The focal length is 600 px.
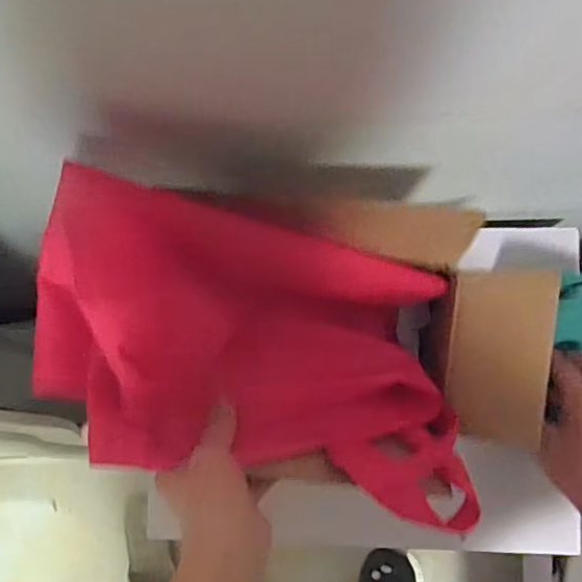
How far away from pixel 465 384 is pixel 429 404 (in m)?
0.04

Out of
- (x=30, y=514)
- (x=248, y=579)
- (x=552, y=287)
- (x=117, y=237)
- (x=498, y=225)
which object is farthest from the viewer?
(x=30, y=514)

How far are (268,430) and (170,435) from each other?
0.07 metres

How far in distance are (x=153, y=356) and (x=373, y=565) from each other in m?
0.76

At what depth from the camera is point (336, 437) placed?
0.43 m

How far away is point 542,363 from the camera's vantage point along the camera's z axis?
43.6cm

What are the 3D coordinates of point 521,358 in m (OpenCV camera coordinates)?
(0.166, 0.050, 0.445)

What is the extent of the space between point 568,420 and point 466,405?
0.343 ft

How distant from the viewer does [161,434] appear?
15.85 inches

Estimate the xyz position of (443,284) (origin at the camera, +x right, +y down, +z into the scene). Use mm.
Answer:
(120, -3, 491)

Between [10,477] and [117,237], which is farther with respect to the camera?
[10,477]

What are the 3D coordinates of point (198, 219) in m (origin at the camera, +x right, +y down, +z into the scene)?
(-0.066, -0.050, 0.432)

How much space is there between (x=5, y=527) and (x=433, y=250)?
0.96 m

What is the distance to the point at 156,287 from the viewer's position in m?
0.41

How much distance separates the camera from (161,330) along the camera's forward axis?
1.334ft

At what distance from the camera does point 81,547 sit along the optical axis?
1.04 meters

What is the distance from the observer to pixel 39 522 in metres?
1.04

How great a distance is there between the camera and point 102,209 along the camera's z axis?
37.6cm

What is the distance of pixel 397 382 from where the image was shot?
0.45 metres

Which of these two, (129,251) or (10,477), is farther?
(10,477)

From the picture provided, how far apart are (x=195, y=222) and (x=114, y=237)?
6.8 centimetres

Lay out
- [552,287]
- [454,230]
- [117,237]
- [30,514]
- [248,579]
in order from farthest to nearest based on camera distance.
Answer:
1. [30,514]
2. [454,230]
3. [552,287]
4. [117,237]
5. [248,579]

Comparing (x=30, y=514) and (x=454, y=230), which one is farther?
(x=30, y=514)
